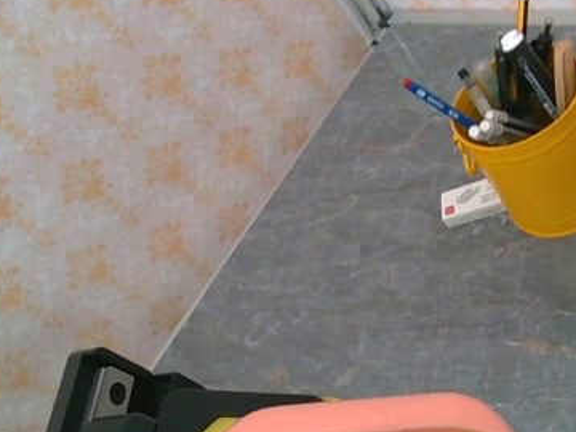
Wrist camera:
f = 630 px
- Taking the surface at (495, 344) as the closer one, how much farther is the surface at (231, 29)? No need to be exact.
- Close to 0.30 metres.
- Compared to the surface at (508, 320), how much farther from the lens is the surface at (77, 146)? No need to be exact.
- By about 0.22 metres.
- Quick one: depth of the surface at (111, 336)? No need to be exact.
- Maybe 0.75 metres.
